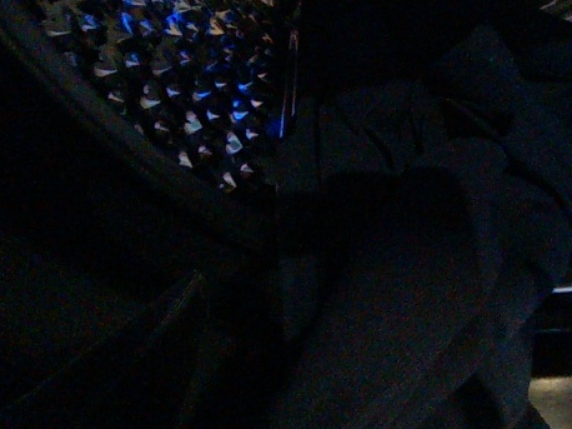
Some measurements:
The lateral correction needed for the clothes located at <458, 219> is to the right.
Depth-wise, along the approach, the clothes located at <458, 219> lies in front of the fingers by 5.5 cm.
